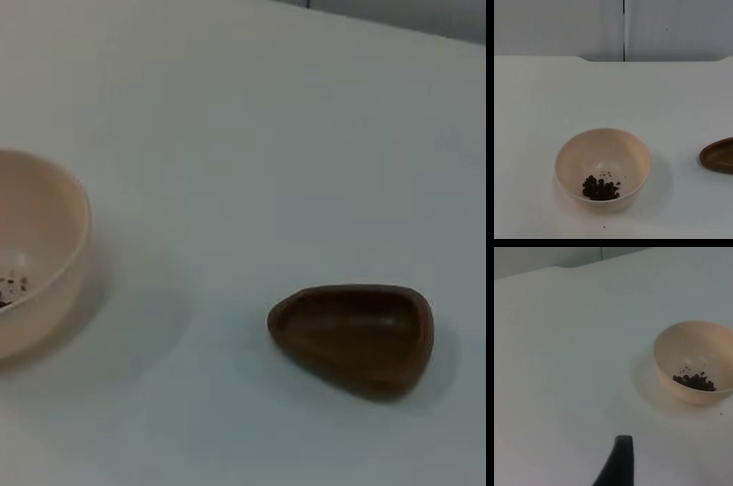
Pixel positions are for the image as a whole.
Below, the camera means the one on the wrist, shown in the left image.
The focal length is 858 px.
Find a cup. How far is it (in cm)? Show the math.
Position in the image: (353, 336)
Edge pixels: (275, 342), (433, 342)
Span in the image = 433 - 275 = 158 px
Real span ≈ 8.8 cm
Distance from the camera = focal length × real span / span in the image = 858 × 8.8 / 158 = 47.8 cm
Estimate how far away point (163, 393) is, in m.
0.487
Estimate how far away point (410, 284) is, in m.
0.538
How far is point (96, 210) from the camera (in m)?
0.590
